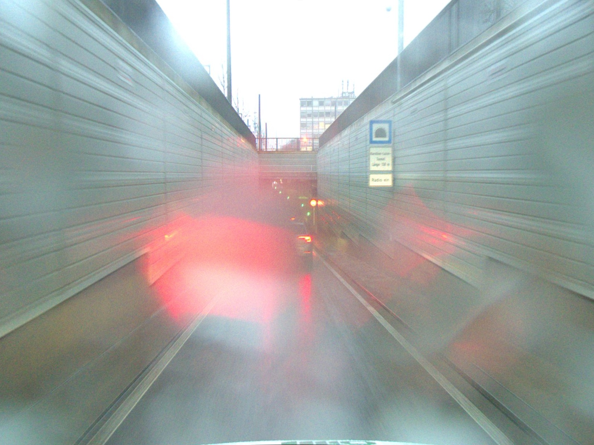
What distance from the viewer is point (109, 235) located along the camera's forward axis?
6.84 m

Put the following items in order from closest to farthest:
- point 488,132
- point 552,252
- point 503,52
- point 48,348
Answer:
point 48,348, point 552,252, point 503,52, point 488,132

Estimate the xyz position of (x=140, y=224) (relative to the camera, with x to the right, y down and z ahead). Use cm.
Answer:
(-215, 3, 825)

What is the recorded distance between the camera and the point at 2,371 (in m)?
4.13

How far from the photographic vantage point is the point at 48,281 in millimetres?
4962

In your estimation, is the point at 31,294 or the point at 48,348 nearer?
the point at 31,294

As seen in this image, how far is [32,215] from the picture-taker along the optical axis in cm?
463

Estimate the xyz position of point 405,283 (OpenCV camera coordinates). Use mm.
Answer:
(2701, 1450, 14925)

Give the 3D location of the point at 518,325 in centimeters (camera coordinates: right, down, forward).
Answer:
(277, 123, 753)

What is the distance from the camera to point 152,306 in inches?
355

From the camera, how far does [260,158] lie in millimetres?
50006

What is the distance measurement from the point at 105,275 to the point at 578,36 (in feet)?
17.6

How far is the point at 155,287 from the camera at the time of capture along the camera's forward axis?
909cm

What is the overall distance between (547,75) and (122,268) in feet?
17.5

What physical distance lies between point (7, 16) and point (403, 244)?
1187 centimetres

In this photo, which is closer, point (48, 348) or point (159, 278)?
point (48, 348)

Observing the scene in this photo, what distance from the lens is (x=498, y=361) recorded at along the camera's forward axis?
6605 millimetres

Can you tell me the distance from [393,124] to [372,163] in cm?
104

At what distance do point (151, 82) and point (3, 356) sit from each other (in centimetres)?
565

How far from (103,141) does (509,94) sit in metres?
4.96

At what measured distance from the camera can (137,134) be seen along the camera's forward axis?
8029 mm

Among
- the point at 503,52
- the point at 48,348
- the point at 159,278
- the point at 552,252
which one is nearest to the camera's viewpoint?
the point at 48,348
